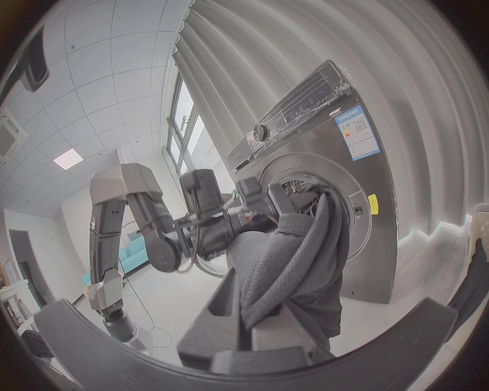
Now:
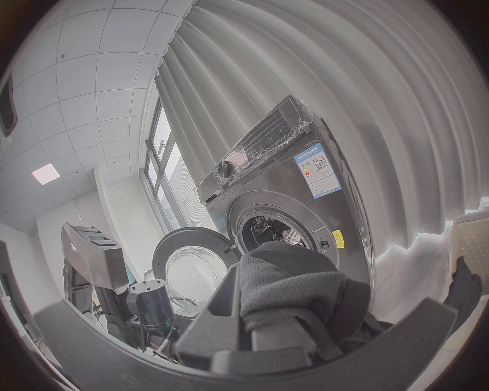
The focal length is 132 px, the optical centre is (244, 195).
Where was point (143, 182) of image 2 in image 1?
[166, 159]
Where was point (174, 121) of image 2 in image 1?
[197, 94]
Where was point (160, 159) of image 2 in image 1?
[183, 135]
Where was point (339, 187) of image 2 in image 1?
[378, 150]
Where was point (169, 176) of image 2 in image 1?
[191, 151]
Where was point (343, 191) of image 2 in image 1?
[381, 154]
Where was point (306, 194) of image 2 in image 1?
[345, 156]
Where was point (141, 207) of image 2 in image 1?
[165, 183]
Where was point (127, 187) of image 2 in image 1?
[150, 164]
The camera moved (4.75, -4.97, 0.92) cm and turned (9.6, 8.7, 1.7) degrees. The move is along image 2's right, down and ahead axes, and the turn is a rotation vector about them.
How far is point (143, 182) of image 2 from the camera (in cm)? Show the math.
Same point in image 1: (166, 159)
Lens distortion: too large to triangulate
Estimated depth ≈ 332.1 cm
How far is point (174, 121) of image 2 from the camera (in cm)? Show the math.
Same point in image 1: (197, 94)
Lens distortion: too large to triangulate
Estimated depth ≈ 124.5 cm
